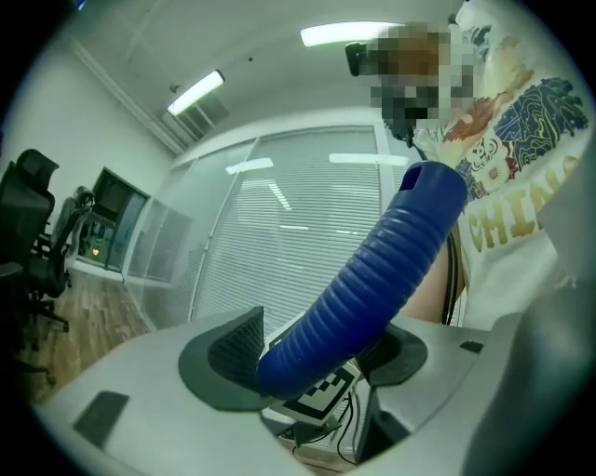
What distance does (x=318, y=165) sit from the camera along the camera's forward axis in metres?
0.98

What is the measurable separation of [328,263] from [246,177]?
1.04m

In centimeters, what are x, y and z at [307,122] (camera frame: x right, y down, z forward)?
(5.6, -119.3, 120.3)

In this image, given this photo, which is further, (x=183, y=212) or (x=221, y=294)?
(x=183, y=212)

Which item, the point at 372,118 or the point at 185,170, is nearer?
the point at 372,118

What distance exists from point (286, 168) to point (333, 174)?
0.39 metres

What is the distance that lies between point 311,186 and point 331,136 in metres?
0.59

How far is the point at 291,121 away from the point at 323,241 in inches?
56.36

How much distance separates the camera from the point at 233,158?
1.36 metres

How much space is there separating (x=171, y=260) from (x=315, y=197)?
150.9 centimetres

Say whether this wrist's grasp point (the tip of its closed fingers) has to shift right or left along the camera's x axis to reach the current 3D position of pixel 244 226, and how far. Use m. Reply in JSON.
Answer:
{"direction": "left", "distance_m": 0.426}

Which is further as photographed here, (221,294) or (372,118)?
(372,118)

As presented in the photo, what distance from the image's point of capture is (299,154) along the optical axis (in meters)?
1.08

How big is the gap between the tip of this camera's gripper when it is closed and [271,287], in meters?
0.72

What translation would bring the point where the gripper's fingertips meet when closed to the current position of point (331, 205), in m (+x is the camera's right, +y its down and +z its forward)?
(0.173, -0.249, 0.725)

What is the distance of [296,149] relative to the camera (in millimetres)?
1117

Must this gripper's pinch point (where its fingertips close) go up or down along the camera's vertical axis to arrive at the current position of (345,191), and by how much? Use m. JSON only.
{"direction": "up", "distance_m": 0.351}

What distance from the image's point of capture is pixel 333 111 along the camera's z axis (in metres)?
1.17

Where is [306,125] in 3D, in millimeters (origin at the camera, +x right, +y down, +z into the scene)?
(45, -1114, 1175)

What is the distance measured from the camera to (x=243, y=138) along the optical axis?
4.775 ft

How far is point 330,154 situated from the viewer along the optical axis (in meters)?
0.99

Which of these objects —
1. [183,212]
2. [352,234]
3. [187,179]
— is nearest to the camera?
[352,234]

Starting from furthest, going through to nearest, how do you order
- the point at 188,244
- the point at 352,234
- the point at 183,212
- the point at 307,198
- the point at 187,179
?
the point at 187,179 > the point at 183,212 > the point at 188,244 > the point at 307,198 > the point at 352,234

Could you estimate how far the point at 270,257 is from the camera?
828 mm

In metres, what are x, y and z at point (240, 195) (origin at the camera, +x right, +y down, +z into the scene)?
(-0.515, -0.353, 1.092)

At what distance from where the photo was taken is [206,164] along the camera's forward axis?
155.3 centimetres

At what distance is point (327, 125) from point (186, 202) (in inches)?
68.94
